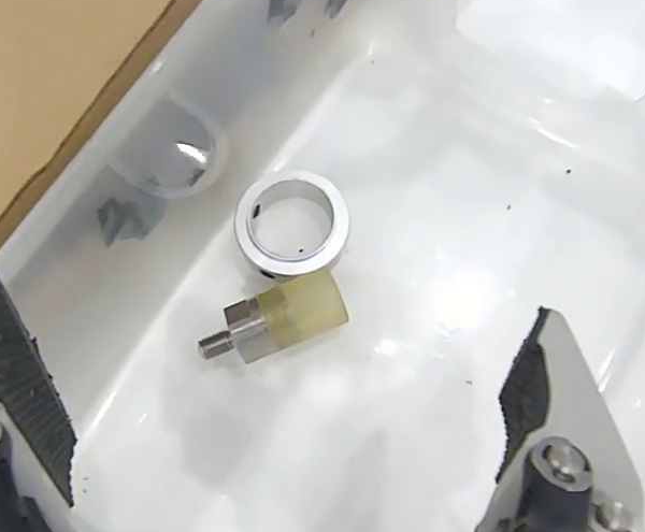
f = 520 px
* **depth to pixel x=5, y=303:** 105 mm
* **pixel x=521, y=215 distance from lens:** 238 mm
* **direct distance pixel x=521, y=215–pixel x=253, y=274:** 122 mm
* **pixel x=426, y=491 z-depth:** 203 mm
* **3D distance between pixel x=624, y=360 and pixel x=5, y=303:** 225 mm
